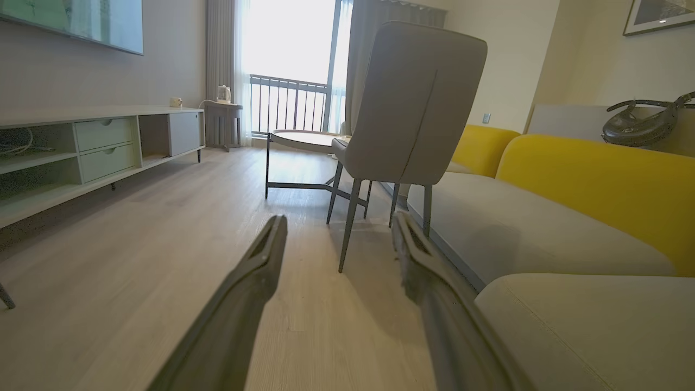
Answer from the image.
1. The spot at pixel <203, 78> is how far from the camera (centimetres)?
334.1 centimetres
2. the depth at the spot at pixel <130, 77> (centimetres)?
205.8 centimetres
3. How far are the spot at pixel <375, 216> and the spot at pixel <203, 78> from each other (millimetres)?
2992 millimetres
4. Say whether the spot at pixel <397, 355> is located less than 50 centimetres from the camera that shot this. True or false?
False
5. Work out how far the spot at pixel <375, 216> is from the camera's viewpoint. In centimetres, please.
178.2 centimetres
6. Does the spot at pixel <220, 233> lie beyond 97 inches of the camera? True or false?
False
